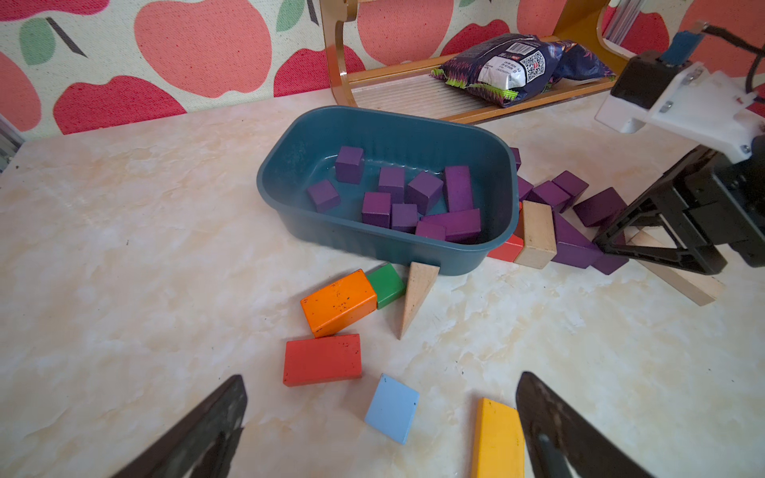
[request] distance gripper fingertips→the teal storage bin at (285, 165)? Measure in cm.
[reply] around 25.6 cm
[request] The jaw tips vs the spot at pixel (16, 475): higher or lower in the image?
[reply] higher
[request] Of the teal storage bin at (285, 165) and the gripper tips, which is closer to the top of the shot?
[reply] the teal storage bin at (285, 165)
